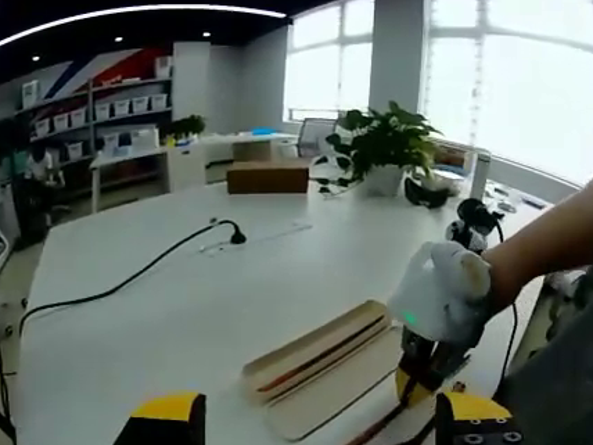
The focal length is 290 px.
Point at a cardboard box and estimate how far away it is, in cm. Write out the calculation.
Position in the image: (288, 175)
Edge pixels: (227, 176), (308, 176)
Size in the image = 308 - 227 = 81 px
Actual size ≈ 29.1 cm
Depth = focal length · actual size / size in the image = 290 · 29.1 / 81 = 104.2 cm
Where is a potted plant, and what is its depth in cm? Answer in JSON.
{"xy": [384, 144], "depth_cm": 99.5}
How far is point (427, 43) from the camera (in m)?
2.151
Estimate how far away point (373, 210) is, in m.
0.938
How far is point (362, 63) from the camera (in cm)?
291.1
